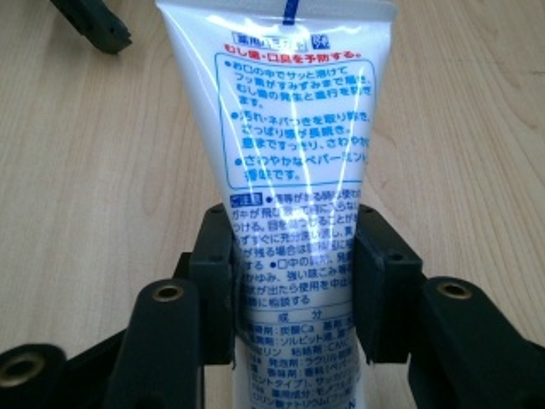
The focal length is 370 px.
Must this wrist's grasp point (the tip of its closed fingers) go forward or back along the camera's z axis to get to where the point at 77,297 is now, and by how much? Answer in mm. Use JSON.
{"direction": "forward", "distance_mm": 43}

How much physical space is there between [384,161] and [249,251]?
0.15m

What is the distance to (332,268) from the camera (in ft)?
0.28

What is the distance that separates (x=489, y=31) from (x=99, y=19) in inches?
10.28

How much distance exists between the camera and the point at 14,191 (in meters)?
0.17

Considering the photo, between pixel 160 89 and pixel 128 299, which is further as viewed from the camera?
pixel 160 89

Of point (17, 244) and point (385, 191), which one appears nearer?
point (17, 244)

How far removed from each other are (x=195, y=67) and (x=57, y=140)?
142 mm

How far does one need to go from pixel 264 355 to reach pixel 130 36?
210mm

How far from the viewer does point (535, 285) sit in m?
0.19

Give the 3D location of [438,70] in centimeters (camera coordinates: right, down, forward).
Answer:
(10.8, -8.7, 24.5)

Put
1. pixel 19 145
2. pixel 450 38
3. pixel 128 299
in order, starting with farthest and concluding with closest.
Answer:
pixel 450 38
pixel 19 145
pixel 128 299

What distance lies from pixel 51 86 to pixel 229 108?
0.17m

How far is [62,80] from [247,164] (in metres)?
0.17

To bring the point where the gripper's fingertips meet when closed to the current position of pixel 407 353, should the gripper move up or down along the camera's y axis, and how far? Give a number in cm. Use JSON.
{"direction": "down", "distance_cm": 2.5}

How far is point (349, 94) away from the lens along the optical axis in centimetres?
8.3

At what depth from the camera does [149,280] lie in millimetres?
163

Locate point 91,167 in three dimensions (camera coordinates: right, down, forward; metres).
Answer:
(-0.091, -0.018, 0.182)

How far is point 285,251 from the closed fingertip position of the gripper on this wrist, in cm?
3.0

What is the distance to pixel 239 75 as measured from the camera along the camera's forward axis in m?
0.08

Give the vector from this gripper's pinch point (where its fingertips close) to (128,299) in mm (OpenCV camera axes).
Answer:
(-67, 35, 45)

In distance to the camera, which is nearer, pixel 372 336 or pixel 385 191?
pixel 372 336

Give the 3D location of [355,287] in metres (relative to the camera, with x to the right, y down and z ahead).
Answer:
(0.019, 0.019, 0.087)

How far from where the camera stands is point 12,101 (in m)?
0.19

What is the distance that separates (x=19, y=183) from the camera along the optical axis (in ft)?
0.57

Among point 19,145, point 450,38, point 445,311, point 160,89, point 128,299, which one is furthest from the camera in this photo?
point 450,38

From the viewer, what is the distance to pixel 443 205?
0.20 metres
